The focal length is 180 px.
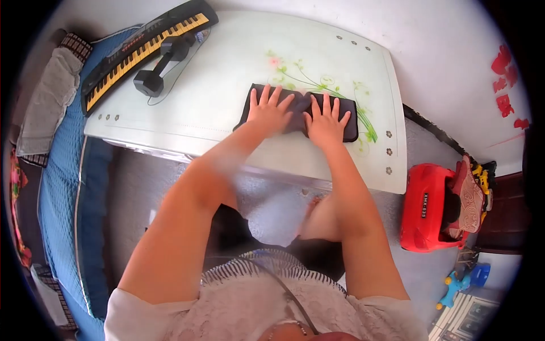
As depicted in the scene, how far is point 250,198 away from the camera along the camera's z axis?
0.898 meters

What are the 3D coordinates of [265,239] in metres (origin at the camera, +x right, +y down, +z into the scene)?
(-0.021, 0.376, 0.878)

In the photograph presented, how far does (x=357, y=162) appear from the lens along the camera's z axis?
0.467m

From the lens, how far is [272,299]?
0.191 m

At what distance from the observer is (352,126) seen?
46.9 centimetres

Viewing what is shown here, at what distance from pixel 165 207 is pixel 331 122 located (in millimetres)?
426

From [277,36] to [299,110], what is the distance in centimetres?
35.9

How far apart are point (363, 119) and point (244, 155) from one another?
1.297 feet

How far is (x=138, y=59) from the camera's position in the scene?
0.444m

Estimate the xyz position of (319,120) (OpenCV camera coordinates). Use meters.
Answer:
(0.134, -0.129, 0.439)

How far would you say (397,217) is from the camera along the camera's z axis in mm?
890

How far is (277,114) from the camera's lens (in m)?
0.441

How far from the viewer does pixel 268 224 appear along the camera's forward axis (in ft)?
2.931

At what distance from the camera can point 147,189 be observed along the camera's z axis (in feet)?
2.980

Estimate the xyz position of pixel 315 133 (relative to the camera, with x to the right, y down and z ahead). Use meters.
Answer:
(0.120, -0.091, 0.437)
